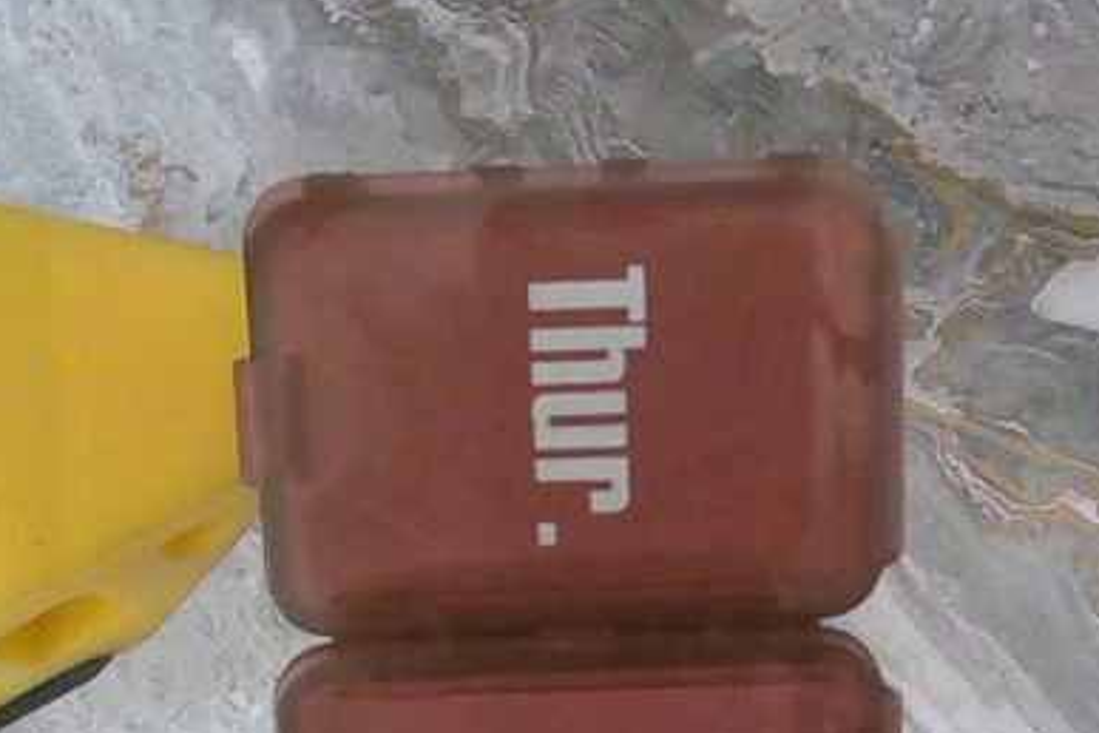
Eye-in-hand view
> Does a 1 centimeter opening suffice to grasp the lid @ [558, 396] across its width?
Nope
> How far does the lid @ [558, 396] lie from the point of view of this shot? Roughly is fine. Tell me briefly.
Depth: 7 centimeters.
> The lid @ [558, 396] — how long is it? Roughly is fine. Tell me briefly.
Around 4 centimeters long.
